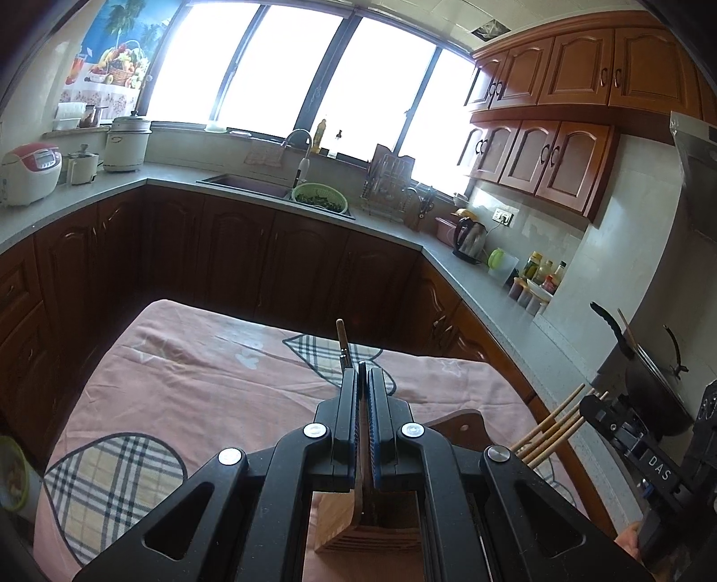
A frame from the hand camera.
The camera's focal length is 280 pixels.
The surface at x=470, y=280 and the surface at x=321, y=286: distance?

70 cm.

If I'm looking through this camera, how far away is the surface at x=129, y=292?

105 cm.

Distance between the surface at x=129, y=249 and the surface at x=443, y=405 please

143 cm.

